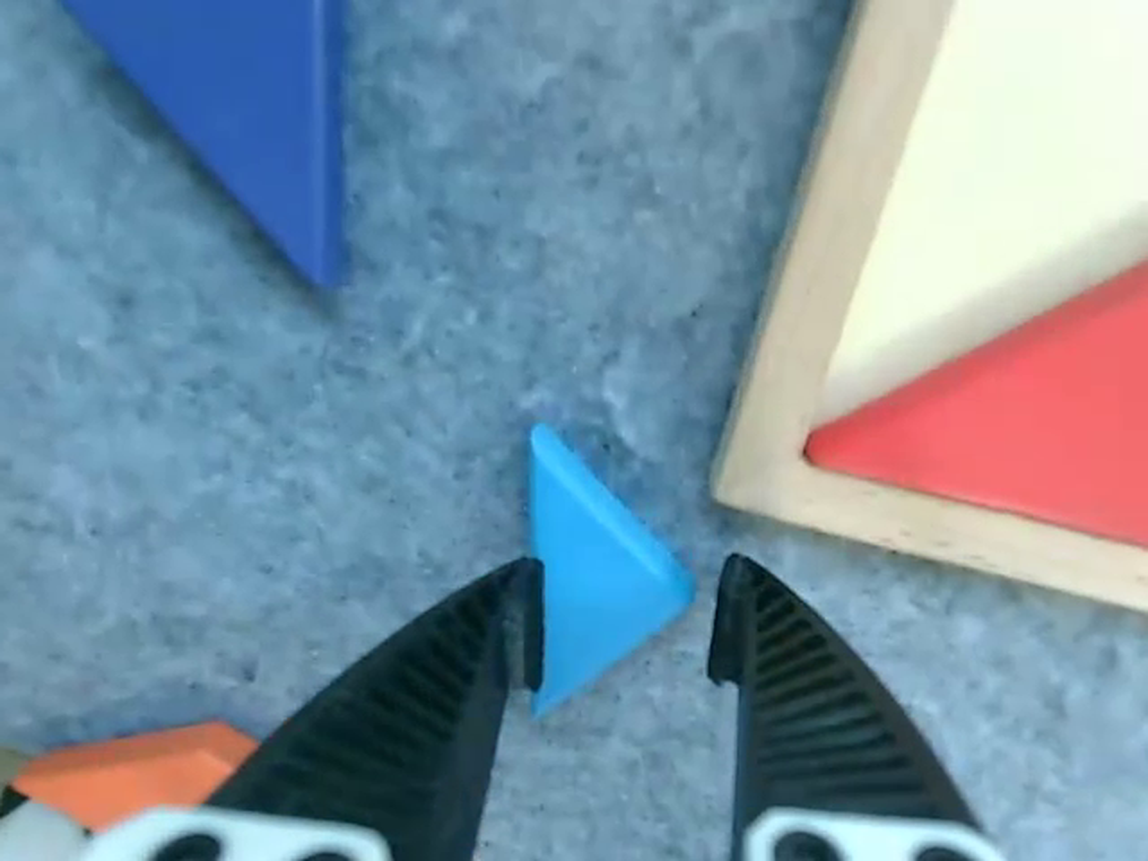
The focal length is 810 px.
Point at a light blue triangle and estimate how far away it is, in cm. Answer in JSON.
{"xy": [619, 587], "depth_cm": 12.0}
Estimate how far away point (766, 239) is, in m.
0.109
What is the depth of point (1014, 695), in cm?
12.9
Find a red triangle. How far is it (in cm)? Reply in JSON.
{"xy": [1030, 426], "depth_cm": 10.5}
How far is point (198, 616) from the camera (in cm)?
13.3
